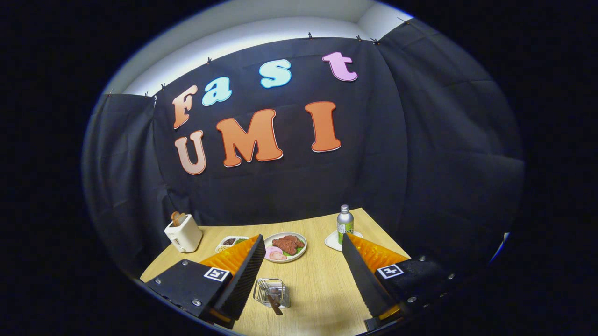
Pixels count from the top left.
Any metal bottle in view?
Yes
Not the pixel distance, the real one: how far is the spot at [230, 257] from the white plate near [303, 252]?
About 48 centimeters
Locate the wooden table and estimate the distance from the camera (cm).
[322, 280], 36 centimeters
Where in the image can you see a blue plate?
The camera can't see the blue plate from here.
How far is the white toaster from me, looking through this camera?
About 49 centimeters
